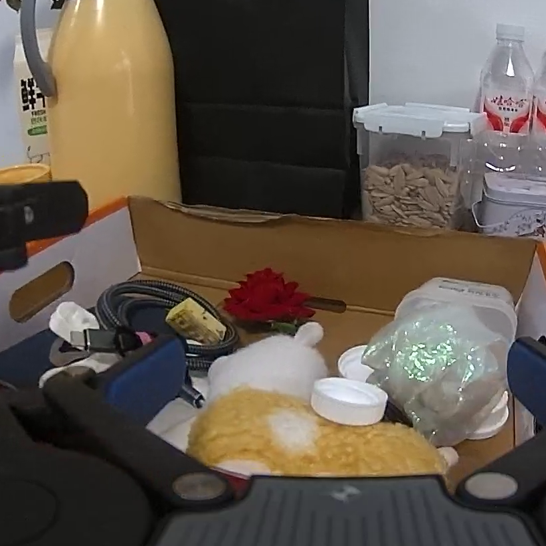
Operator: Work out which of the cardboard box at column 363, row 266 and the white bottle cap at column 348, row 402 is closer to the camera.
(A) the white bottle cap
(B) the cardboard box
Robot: A
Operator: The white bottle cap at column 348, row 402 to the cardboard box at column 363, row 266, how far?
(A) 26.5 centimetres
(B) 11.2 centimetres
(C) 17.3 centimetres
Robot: C
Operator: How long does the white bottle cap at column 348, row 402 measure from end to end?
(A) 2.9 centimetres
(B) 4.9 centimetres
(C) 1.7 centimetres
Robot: A
